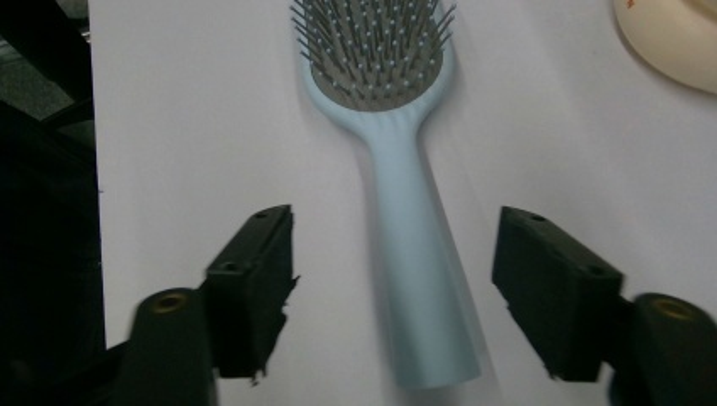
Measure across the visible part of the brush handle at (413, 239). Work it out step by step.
Real size ≈ 10.4 cm
Opposite edges: (394, 126), (439, 384)
Size in the image = √((439 − 394)² + (384 − 126)²) = 262 px
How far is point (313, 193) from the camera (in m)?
0.173
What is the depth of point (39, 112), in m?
1.026
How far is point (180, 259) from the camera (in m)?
0.171
